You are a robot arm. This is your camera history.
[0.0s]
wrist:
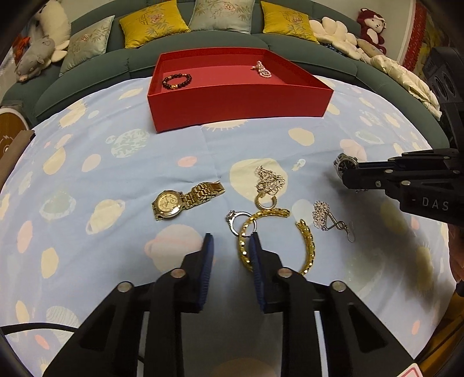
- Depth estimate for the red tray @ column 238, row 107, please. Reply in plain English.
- The distance between the lens and the red tray @ column 238, row 107 is 0.192 metres.
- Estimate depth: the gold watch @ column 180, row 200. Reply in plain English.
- The estimated depth of the gold watch @ column 180, row 200 from the camera is 0.133 metres.
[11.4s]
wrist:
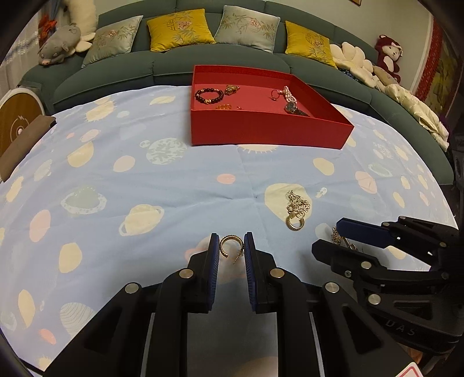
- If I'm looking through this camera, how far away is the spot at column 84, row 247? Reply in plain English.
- The image puts the spot at column 84, row 247 at a depth of 0.120 metres.
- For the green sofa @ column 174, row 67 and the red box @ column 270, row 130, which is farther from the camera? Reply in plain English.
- Of the green sofa @ column 174, row 67 and the red box @ column 270, row 130, the more distant from the viewpoint is the green sofa.
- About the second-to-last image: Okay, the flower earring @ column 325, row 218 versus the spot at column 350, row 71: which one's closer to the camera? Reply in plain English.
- Comparing the flower earring @ column 325, row 218 and the spot at column 350, row 71, the smaller distance from the camera belongs to the flower earring @ column 325, row 218.
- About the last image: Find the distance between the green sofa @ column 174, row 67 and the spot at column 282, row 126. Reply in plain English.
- The actual distance between the green sofa @ column 174, row 67 and the spot at column 282, row 126 is close to 0.771 metres.
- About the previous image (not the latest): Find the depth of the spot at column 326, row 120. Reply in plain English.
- The spot at column 326, row 120 appears at a camera distance of 0.232 metres.
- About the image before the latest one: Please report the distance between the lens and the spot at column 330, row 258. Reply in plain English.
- The spot at column 330, row 258 has a depth from the camera of 0.122 metres.
